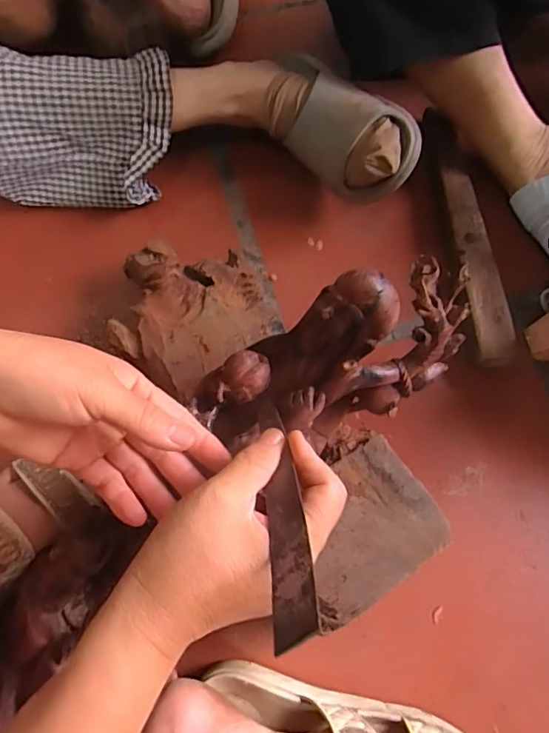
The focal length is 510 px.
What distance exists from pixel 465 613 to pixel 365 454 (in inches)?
6.97

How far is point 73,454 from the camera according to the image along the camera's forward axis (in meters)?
0.294

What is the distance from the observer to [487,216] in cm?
58.8

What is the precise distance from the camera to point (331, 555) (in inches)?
14.60

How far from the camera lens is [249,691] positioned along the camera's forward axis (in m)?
0.388

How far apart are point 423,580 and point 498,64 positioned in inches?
19.62

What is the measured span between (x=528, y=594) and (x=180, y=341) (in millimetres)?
375

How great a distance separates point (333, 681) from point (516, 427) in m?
0.287

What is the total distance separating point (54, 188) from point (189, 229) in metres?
0.154

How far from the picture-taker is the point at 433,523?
37.7cm

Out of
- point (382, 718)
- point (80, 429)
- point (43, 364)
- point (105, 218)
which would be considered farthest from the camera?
point (105, 218)

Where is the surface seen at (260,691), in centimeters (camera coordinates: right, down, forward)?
(-1.1, 24.9, 38.9)

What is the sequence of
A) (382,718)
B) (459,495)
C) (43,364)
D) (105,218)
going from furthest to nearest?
(105,218)
(459,495)
(382,718)
(43,364)

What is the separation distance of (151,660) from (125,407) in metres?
0.118

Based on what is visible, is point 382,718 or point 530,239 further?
point 530,239

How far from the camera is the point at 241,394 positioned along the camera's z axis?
12.76 inches

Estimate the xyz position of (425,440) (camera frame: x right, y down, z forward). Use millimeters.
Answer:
(147, 72, 494)

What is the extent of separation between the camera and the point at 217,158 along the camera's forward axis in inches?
24.40

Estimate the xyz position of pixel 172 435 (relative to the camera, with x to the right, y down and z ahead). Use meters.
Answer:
(-0.055, 0.037, 0.272)

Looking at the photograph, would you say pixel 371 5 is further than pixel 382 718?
Yes

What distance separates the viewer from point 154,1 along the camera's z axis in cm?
53.9

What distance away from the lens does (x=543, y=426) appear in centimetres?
50.2

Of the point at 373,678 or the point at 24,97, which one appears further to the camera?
the point at 24,97
